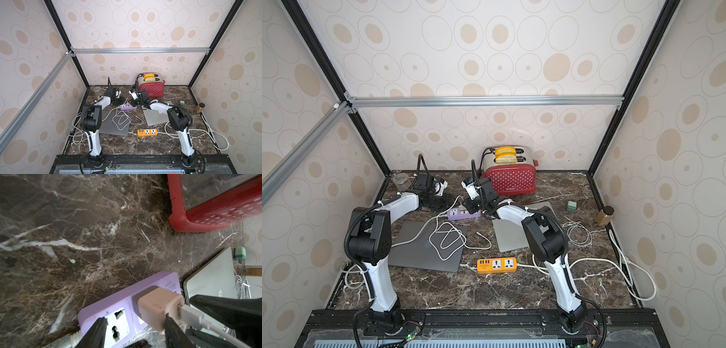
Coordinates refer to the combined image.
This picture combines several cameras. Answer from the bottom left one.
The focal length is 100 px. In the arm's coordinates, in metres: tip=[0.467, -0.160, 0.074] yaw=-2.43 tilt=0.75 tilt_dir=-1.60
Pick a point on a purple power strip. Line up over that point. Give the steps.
Purple power strip: pixel (115, 304)
Going straight down, the gripper lands at: (120, 311)
Gap right in the image ≈ -0.006 m
Gap up in the image ≈ 0.009 m
Image right, in the arm's axes = (cos(yaw), sin(yaw)) = (cos(-2.43), sin(-2.43)) = (-0.757, -0.653)
Image up, in the arm's axes = (-sin(yaw), cos(yaw)) = (0.653, -0.757)
Move = gap right × image right + gap up × image up = -0.006 × (-0.757, -0.653) + 0.009 × (0.653, -0.757) = (0.010, -0.003) m
Target = tip + move = (0.467, -0.160) + (0.010, -0.003) = (0.477, -0.163) m
Length of the move = √(0.010² + (-0.003)²) = 0.010 m
Lined up to begin with (within 0.02 m)? 0.010 < 0.02, so yes
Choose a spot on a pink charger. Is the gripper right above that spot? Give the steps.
Pink charger: pixel (157, 307)
Going straight down, the gripper lands at: (120, 311)
Gap right in the image ≈ 0.020 m
Gap up in the image ≈ 0.011 m
Image right, in the arm's axes = (cos(yaw), sin(yaw)) = (cos(-2.43), sin(-2.43)) = (-0.757, -0.653)
Image up, in the arm's axes = (-sin(yaw), cos(yaw)) = (0.653, -0.757)
Move = gap right × image right + gap up × image up = 0.020 × (-0.757, -0.653) + 0.011 × (0.653, -0.757) = (-0.008, -0.021) m
Target = tip + move = (0.467, -0.160) + (-0.008, -0.021) = (0.459, -0.181) m
Length of the move = √((-0.008)² + (-0.021)²) = 0.022 m
Lined up (within 0.02 m)? 0.022 ≥ 0.02, so no
